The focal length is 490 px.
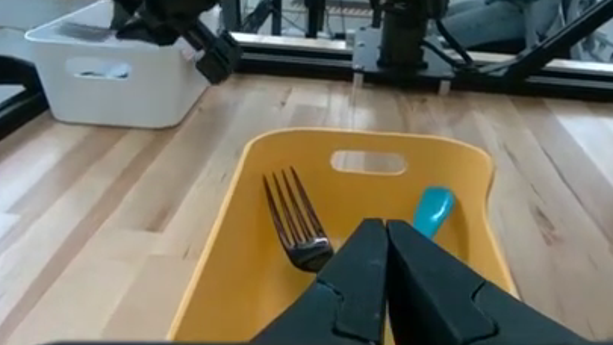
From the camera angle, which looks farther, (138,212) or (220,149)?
(220,149)

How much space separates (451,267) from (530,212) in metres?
0.334

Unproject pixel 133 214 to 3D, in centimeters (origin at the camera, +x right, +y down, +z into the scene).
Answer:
(-12.2, 2.9, 36.0)

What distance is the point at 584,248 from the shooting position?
336 millimetres

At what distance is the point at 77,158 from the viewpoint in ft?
1.399

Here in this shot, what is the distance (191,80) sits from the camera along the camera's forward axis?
1.658 feet

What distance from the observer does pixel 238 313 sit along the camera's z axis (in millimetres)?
240

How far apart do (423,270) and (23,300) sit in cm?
27.8

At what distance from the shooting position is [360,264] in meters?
0.080

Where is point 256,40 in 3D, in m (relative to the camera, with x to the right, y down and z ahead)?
(-0.072, -0.195, 0.721)

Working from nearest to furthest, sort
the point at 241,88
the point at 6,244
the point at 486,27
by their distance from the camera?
the point at 6,244 → the point at 241,88 → the point at 486,27

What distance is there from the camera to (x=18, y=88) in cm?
50.7

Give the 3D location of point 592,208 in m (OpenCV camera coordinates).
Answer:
(0.232, 0.029, 0.381)

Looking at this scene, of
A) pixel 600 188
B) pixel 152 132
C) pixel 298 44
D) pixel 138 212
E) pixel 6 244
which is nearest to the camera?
pixel 6 244

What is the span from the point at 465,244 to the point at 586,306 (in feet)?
0.276

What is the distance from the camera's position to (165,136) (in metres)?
0.466

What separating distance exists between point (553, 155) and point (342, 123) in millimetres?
210

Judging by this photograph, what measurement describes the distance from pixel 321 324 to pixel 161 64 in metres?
0.424

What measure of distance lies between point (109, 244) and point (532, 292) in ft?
0.892

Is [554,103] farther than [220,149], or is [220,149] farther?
[554,103]

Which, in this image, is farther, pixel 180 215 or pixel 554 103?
pixel 554 103

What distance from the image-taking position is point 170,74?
0.457 metres

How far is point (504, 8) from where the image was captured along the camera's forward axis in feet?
5.852
